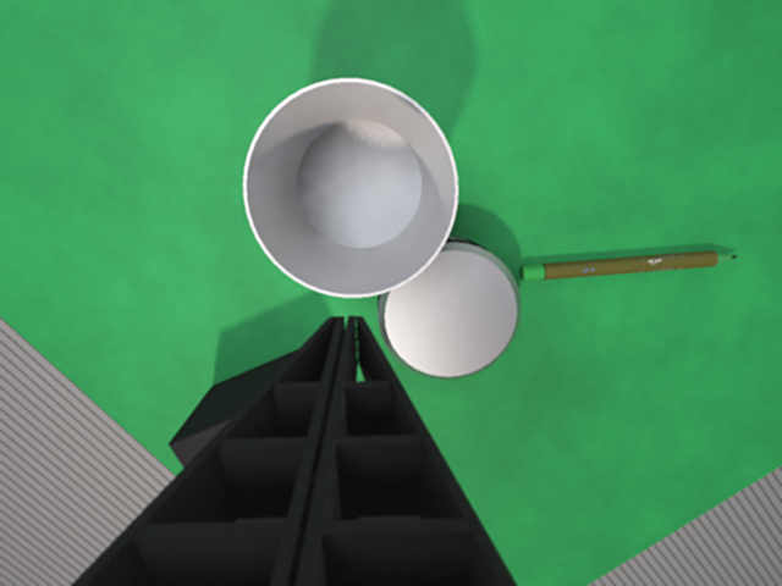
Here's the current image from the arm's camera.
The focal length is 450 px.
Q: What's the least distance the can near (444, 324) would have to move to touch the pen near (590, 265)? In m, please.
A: 0.009
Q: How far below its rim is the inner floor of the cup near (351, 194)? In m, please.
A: 0.099
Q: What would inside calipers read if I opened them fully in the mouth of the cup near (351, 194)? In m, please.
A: 0.082
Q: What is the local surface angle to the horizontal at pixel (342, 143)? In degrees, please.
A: 0
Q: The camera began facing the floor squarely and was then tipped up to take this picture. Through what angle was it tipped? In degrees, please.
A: 15
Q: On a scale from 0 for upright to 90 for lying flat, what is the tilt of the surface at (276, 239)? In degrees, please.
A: 2
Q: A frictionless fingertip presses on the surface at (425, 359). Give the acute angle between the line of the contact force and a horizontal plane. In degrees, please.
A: 90
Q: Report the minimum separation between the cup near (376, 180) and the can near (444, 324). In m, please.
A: 0.007
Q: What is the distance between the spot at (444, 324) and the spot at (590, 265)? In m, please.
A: 0.103
